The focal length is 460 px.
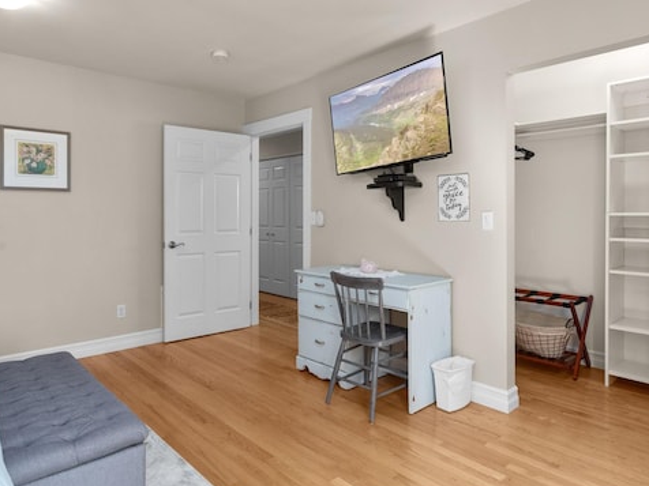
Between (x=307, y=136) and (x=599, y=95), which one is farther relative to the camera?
(x=307, y=136)

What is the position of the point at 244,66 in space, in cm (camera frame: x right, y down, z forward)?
(-68, -152, 390)

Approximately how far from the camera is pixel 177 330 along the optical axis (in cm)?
446

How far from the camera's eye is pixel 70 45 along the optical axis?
3.38 metres

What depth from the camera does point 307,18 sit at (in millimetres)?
2955

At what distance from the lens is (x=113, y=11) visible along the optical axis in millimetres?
2817

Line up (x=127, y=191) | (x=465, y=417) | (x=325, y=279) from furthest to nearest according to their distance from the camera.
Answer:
(x=127, y=191)
(x=325, y=279)
(x=465, y=417)

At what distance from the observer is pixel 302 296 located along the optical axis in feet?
11.9

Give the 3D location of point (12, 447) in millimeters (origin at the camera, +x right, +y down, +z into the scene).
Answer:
(-1047, 686, 1558)

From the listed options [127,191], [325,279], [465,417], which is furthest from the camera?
[127,191]

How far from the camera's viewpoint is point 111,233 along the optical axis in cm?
417

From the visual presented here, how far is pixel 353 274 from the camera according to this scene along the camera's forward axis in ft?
11.0

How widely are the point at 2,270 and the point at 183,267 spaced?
147 cm

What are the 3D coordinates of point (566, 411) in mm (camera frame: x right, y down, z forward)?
(1486, 1036, 2938)

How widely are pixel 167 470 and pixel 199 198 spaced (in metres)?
2.86

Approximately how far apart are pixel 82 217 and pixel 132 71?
53.7 inches

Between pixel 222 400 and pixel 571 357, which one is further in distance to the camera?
pixel 571 357

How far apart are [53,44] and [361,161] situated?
2.47m

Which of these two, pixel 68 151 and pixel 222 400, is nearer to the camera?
pixel 222 400

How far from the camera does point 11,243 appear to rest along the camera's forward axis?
364 centimetres

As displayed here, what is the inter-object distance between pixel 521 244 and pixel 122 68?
3.79m

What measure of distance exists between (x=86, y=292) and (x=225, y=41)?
2.46 metres

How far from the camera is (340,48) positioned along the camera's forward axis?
349 cm
